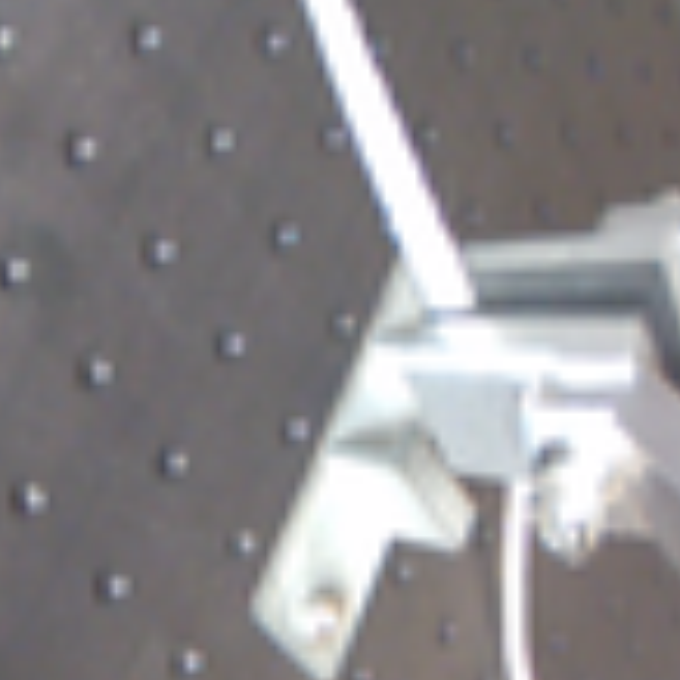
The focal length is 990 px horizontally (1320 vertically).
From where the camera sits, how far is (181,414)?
21.5 centimetres

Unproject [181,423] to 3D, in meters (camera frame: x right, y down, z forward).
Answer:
(-0.035, 0.014, 0.215)

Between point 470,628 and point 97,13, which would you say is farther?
point 470,628

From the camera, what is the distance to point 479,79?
281 millimetres

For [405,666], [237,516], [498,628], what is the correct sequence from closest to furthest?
[237,516]
[405,666]
[498,628]

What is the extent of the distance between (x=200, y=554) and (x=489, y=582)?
0.103m

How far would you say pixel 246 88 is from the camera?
226 mm

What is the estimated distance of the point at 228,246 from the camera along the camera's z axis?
0.223 m

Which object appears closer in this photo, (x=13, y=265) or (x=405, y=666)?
(x=13, y=265)

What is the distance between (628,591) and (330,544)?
0.492 ft

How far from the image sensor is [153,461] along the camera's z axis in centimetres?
21.1

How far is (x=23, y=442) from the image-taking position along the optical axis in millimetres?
190

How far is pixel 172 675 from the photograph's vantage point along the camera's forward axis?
0.215 meters

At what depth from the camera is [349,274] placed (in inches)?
9.77

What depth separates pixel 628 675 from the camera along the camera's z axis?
346mm

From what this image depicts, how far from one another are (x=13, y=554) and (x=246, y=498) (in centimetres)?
5.8

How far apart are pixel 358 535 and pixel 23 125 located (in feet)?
0.370

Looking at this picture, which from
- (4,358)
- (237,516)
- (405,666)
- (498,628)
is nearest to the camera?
(4,358)

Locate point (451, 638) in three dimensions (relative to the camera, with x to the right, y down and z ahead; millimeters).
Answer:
(32, 64, 278)

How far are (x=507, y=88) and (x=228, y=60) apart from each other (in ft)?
0.334

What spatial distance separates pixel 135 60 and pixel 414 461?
9.2 cm

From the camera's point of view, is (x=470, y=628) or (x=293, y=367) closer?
(x=293, y=367)

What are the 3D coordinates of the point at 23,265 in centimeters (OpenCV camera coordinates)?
(-6.3, -1.1, 19.0)
